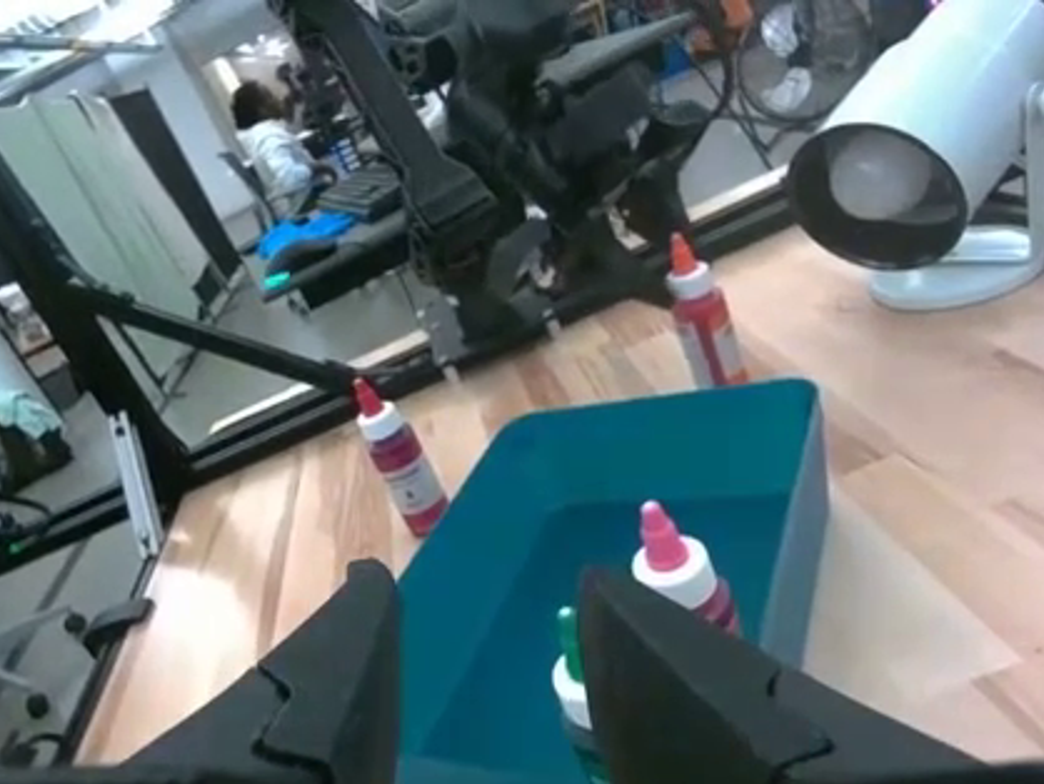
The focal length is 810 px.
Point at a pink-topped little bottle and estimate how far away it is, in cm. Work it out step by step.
Pixel: (673, 570)
Edges: (641, 536), (738, 626)
Size in the image = √((738 - 641)² + (626 - 536)²) = 132 px
True size ≈ 5.0 cm
Distance from the camera = focal length · true size / size in the image = 810 · 5.0 / 132 = 30.7 cm
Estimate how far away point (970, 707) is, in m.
0.30
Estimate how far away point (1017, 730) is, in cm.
29.0
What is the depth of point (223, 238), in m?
5.13
